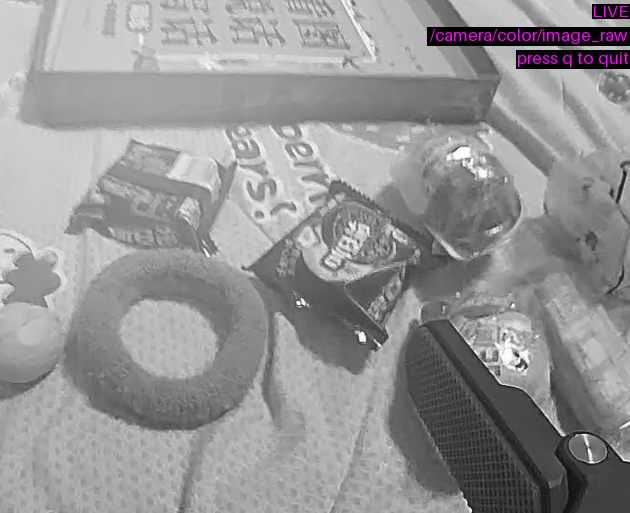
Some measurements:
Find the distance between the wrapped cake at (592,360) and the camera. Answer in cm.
The scene depth at the wrapped cake at (592,360) is 22.9 cm.
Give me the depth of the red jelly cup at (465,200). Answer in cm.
The estimated depth of the red jelly cup at (465,200) from the camera is 25.7 cm.
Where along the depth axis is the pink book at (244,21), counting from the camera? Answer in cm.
The camera sees the pink book at (244,21) at a depth of 40.3 cm.
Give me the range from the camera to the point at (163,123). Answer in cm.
From where the picture was taken, the point at (163,123) is about 32.9 cm away.
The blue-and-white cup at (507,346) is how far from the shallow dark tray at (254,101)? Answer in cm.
The Euclidean distance from the shallow dark tray at (254,101) to the blue-and-white cup at (507,346) measures 21.2 cm.
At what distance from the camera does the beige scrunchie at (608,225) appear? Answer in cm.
The beige scrunchie at (608,225) sits 24.5 cm from the camera.
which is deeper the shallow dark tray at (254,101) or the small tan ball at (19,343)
Comparing the shallow dark tray at (254,101) with the small tan ball at (19,343), the object at greater depth is the shallow dark tray.
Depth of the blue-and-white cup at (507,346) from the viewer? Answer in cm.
From where the picture was taken, the blue-and-white cup at (507,346) is about 19.9 cm away.
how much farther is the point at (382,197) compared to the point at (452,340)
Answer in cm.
The difference in camera distance, the point at (382,197) minus the point at (452,340), is 19.8 cm.
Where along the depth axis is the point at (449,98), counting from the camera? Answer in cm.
The range from the camera to the point at (449,98) is 36.8 cm.
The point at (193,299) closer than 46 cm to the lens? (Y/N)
Y.
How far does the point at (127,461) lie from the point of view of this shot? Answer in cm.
The depth of the point at (127,461) is 19.4 cm.
